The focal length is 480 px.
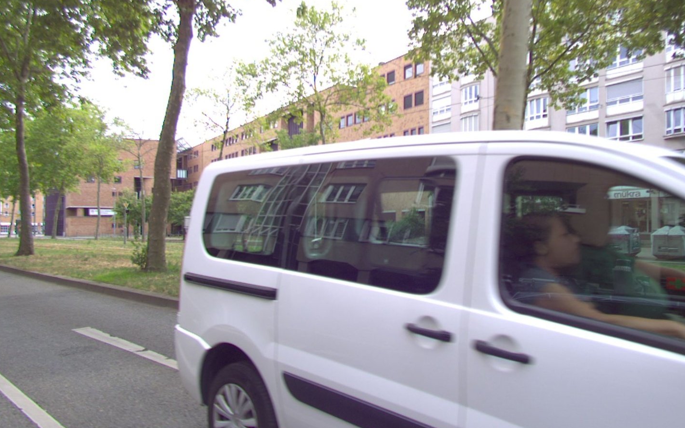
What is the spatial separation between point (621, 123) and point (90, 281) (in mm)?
13108

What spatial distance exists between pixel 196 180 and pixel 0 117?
35019mm

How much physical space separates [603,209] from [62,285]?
44.4 ft

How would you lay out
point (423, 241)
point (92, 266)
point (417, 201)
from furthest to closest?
point (92, 266) → point (417, 201) → point (423, 241)

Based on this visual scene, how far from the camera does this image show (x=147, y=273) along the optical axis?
12949 mm

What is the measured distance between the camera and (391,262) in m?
4.06

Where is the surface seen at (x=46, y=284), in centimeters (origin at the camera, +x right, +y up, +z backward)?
(-794, -185, -1340)

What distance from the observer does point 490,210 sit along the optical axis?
183 cm

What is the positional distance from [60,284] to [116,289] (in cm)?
350

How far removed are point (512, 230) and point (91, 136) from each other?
53.6 metres

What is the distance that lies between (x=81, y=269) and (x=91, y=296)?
5.56 m

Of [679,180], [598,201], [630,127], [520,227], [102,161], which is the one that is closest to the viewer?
[679,180]

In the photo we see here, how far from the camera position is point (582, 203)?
10.1ft

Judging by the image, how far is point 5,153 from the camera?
217 ft

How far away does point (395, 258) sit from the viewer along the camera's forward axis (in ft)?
13.3

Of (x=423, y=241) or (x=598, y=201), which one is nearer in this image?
(x=423, y=241)

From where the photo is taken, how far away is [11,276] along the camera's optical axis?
16.1m

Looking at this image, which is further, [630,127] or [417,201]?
[417,201]

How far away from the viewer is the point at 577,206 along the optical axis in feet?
9.77

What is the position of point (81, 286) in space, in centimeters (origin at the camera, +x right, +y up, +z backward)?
(-632, -172, -1204)

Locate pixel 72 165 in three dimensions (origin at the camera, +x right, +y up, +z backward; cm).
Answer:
(-2697, 472, -4978)

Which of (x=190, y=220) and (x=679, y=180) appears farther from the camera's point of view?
(x=190, y=220)

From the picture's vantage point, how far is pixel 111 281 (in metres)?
11.9
